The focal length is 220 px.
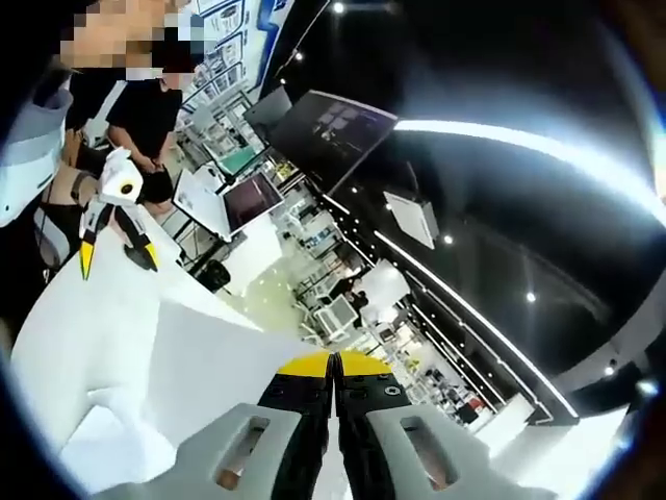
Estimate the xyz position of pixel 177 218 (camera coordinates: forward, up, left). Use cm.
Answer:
(137.7, 26.8, 120.8)

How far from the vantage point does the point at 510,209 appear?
5.851 feet

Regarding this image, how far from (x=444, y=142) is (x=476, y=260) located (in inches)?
74.00

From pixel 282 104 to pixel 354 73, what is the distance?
5.950 ft

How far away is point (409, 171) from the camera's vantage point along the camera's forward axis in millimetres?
3024

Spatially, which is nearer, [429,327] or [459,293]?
[459,293]

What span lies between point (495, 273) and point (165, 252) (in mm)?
3564

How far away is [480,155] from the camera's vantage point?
174.1 cm

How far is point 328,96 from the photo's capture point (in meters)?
0.788

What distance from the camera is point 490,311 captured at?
3172mm

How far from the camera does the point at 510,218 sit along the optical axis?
184.6 centimetres

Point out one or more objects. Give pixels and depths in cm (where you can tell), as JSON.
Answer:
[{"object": "dark hanging screen", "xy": [331, 127], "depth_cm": 71.5}, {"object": "wall boards", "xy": [224, 47]}, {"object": "smaller screen", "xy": [253, 198], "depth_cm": 80.1}]

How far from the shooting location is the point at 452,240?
291.2 centimetres

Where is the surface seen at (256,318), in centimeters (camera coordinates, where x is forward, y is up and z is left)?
(247.2, -79.3, 93.2)

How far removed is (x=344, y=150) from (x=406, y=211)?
2.813 meters

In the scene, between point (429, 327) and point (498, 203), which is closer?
point (498, 203)

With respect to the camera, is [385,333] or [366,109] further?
[385,333]

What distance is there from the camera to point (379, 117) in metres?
0.615
